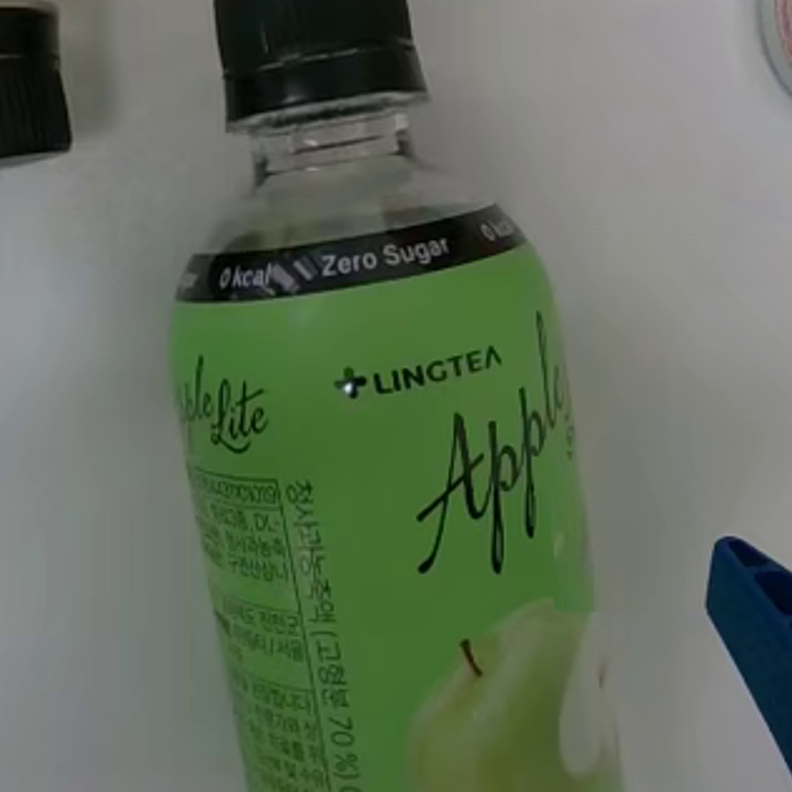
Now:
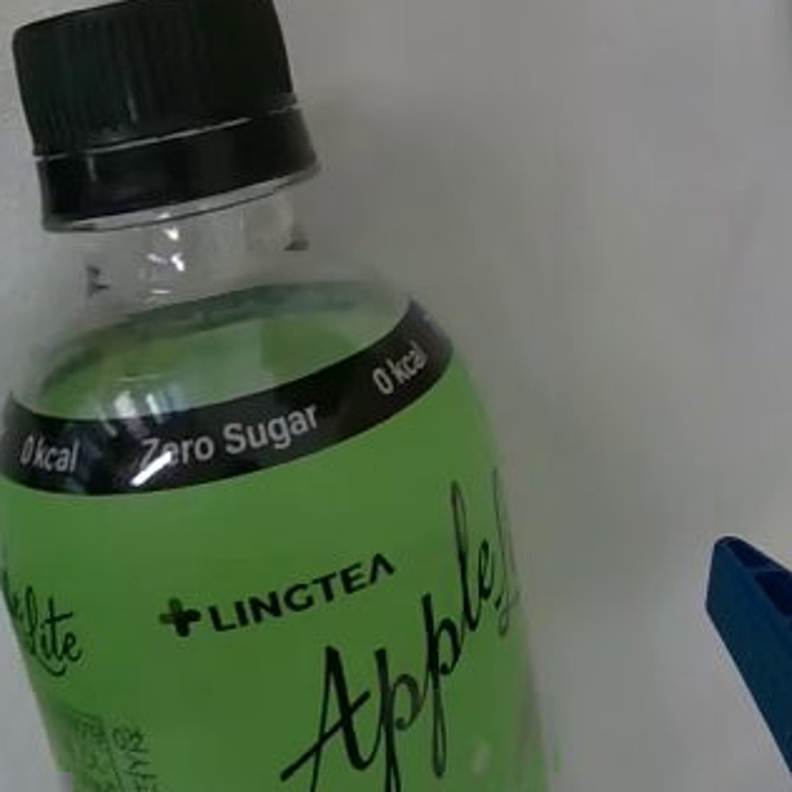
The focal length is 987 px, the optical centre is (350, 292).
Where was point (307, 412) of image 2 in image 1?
[440, 242]
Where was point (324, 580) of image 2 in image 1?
[455, 359]
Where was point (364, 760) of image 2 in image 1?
[478, 511]
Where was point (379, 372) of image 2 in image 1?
[484, 226]
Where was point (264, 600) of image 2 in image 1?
[412, 371]
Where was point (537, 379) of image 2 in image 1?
[567, 315]
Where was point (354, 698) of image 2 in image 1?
[473, 457]
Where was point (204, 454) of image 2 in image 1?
[370, 265]
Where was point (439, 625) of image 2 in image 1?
[531, 414]
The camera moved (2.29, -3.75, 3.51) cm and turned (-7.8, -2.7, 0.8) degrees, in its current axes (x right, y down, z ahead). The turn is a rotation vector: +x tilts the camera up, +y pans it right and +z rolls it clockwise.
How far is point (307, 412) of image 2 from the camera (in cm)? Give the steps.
Same point in image 1: (440, 242)
Lens distortion: small
Without the rotation = (440, 242) rotated by (7.8, 2.7, -0.8) degrees = (487, 103)
Parallax in y = 103 - 412 = -309 px
Pixels from centre = 103 - 292 = -189 px
Depth = (focal length * move down - pixels from centre * move ahead) / parallax = (987 * (-3.75) - (-189) * 3.51) / (-309) = (-3701.25 - (-663.39)) / (-309) = -3037.86 / (-309) = 9.8 cm
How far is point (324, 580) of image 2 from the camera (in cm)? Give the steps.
Same point in image 1: (455, 359)
Lens distortion: small
Without the rotation = (455, 359) rotated by (7.8, 2.7, -0.8) degrees = (502, 223)
Parallax in y = 223 - 580 = -357 px
Pixels from centre = 223 - 292 = -69 px
Depth = (focal length * move down - pixels from centre * move ahead) / parallax = (987 * (-3.75) - (-69) * 3.51) / (-357) = (-3701.25 - (-242.19)) / (-357) = -3459.06 / (-357) = 9.7 cm
